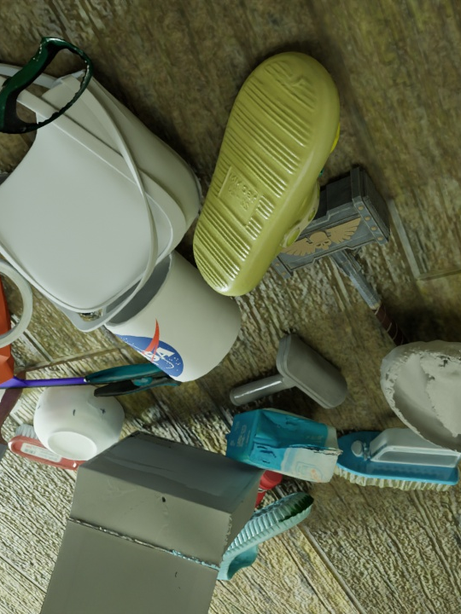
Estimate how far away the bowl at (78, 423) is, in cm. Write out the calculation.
Opposite edges: (33, 420), (124, 420)
Physical size ≈ 10.5 cm
Apparent size = 124 − 33 = 91 px
Focal length ≈ 780 px
Distance = focal length × physical size ÷ apparent size = 780 × 10.5 ÷ 91 = 90.0 cm
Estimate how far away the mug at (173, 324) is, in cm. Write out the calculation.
Opposite edges: (140, 289), (223, 359)
Physical size ≈ 10.0 cm
Apparent size = √((223 − 140)² + (359 − 289)²) = 109 px
Distance = focal length × physical size ÷ apparent size = 780 × 10.0 ÷ 109 = 71.6 cm
